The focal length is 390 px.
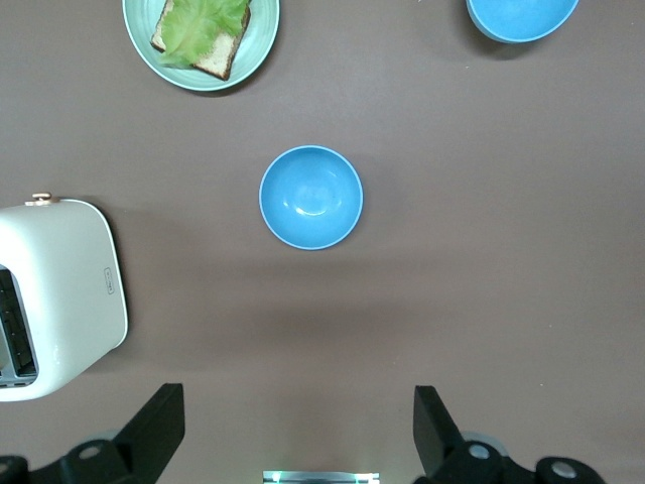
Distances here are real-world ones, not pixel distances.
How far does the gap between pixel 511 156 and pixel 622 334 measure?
0.324m

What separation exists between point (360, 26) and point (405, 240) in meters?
0.293

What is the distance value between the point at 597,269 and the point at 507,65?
32.0 cm

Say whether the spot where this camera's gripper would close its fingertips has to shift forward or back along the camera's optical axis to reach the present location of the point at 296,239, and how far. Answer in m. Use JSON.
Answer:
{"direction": "forward", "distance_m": 0.367}

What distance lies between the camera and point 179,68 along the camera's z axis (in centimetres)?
51.5

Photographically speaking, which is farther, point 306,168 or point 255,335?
point 255,335

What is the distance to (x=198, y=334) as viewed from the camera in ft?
1.987

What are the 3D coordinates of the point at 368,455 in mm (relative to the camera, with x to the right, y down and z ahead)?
(70, 346, 642)

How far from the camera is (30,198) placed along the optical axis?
0.568 meters

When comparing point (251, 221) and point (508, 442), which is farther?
point (508, 442)

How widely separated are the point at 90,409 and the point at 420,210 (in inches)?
24.44

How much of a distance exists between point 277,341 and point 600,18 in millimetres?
620

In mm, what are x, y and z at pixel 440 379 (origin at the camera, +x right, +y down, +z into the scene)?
(180, 209, 610)

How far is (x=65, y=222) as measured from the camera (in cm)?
48.8

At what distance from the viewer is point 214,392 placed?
2.055 feet

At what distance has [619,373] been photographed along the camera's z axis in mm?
599

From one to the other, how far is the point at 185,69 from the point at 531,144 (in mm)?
479

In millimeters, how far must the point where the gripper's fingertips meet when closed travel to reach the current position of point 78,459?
84

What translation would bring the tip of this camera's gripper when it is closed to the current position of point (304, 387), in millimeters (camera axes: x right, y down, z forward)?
(-23, 162, 455)

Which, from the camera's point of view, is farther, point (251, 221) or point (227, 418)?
point (227, 418)

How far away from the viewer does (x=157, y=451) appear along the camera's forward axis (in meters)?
0.127

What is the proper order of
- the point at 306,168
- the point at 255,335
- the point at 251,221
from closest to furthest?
the point at 306,168 → the point at 251,221 → the point at 255,335

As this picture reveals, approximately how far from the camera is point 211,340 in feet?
1.991

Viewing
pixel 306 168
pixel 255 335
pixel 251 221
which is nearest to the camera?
pixel 306 168

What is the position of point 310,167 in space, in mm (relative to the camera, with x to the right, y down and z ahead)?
(-20, -107, 531)

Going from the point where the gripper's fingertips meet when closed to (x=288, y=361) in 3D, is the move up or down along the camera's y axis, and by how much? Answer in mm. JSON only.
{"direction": "down", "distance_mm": 118}

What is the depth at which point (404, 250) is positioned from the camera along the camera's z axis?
0.568 metres
